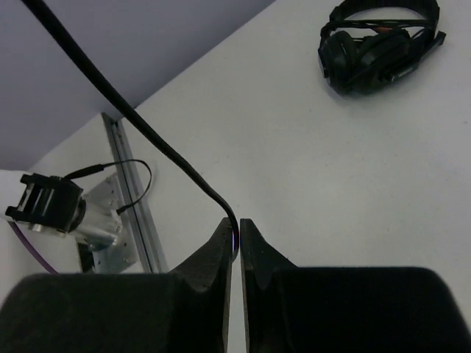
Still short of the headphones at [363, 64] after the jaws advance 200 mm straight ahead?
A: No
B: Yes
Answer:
B
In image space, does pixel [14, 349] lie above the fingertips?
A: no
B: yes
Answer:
A
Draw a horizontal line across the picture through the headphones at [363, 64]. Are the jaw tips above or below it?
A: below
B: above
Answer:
A
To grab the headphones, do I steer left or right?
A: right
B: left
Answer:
A
